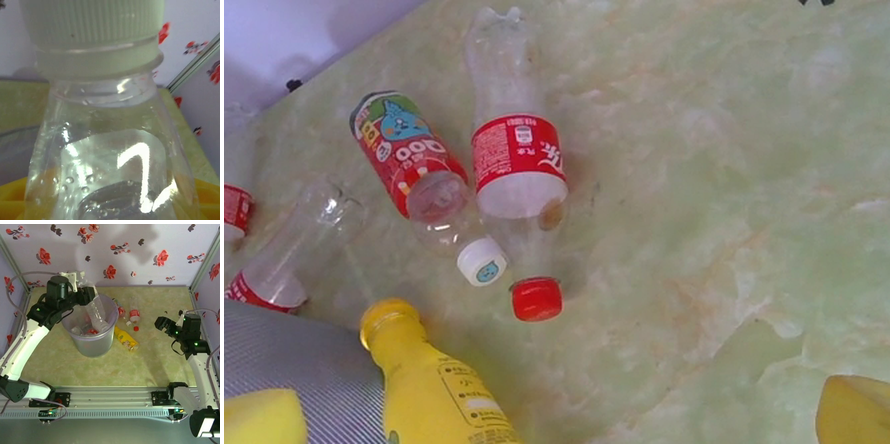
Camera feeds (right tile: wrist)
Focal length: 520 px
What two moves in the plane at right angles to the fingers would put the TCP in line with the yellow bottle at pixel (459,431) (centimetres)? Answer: left by 5.1 cm, then down by 16.0 cm
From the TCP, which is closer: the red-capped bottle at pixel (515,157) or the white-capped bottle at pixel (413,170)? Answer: the red-capped bottle
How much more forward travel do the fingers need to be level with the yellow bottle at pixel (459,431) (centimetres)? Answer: about 13.7 cm
